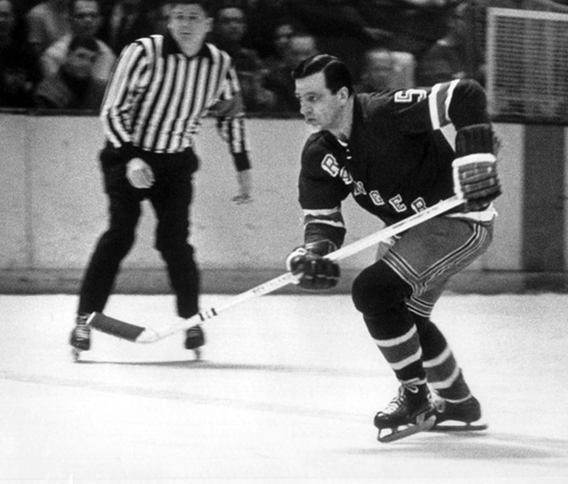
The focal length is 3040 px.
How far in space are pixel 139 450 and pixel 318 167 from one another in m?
1.09

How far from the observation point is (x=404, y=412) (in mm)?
9125

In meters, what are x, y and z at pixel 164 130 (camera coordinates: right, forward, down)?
(-0.48, 12.34, -0.45)

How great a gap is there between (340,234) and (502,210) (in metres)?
7.89

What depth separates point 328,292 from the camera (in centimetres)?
1687

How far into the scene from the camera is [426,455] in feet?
28.7

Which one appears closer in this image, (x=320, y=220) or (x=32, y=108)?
(x=320, y=220)

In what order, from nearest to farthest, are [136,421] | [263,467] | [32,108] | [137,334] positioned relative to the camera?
[263,467], [136,421], [137,334], [32,108]

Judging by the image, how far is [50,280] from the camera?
16.7m

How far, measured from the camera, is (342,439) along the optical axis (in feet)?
30.0

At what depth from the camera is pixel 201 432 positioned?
935 centimetres

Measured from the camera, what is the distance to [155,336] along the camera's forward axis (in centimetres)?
1176

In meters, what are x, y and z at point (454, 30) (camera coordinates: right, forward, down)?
(0.96, 17.20, -1.20)

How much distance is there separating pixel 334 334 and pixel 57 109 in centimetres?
335

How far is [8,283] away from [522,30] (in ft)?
10.8

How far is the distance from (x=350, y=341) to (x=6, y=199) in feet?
12.1

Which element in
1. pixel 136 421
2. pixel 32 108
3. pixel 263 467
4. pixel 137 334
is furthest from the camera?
pixel 32 108

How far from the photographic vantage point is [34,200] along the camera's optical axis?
16672mm

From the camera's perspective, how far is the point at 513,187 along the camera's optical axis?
680 inches

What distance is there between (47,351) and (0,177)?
4005 millimetres

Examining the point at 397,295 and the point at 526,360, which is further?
the point at 526,360

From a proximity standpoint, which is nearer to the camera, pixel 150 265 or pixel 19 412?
pixel 19 412

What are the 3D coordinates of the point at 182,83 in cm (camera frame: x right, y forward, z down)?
(-41, 1226, -64)
